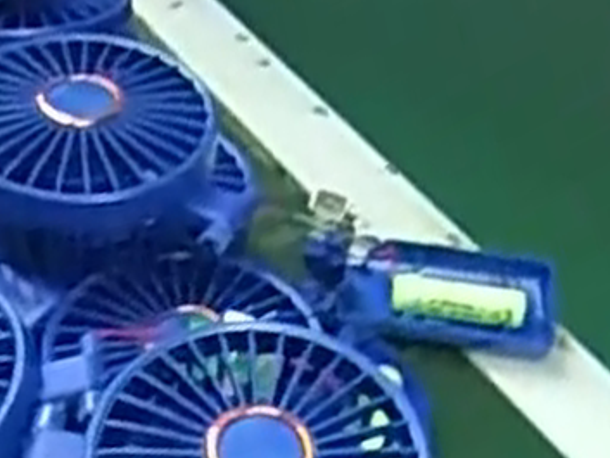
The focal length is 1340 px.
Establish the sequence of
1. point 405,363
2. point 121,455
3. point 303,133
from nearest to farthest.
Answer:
point 121,455 < point 405,363 < point 303,133

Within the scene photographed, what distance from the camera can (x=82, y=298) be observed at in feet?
1.407

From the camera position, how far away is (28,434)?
355 mm

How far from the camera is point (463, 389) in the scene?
490 millimetres

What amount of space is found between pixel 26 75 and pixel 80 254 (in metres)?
0.061

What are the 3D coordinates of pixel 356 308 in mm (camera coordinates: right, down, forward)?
(19, 30, 500)

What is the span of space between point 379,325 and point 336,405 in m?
0.139

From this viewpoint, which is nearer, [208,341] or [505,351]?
[208,341]

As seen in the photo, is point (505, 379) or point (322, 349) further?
point (505, 379)

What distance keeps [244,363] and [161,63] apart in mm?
123

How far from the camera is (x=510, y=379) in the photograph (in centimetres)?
49.3

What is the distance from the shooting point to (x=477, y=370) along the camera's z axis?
496mm

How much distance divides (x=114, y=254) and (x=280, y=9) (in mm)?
548

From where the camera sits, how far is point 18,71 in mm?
429

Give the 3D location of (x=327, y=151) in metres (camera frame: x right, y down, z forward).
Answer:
(0.010, -0.034, 0.590)

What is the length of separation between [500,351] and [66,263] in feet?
0.541

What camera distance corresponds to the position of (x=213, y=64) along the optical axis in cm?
63.3

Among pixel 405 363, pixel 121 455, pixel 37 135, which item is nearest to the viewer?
pixel 121 455

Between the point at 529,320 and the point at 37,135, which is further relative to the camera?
the point at 529,320

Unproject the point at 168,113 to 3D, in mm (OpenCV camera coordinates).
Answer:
(-44, -37, 431)

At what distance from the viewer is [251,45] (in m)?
0.635

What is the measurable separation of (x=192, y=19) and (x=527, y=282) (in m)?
0.229

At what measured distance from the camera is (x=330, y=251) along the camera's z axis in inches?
20.22
